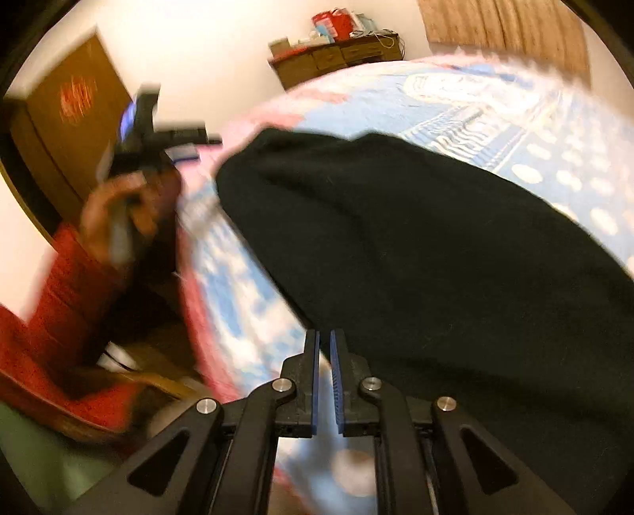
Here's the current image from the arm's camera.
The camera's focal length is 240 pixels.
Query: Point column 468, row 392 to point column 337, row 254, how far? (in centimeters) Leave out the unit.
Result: 12.1
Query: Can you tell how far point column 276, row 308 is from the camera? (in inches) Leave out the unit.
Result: 7.1
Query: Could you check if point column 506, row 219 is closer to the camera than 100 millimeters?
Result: nope
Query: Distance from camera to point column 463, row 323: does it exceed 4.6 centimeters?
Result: yep
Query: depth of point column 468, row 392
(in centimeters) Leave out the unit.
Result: 9.0
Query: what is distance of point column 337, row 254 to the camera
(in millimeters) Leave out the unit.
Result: 169
